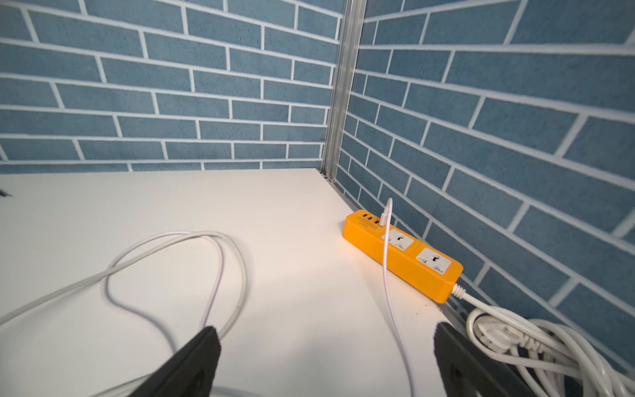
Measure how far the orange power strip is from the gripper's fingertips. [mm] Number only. 214
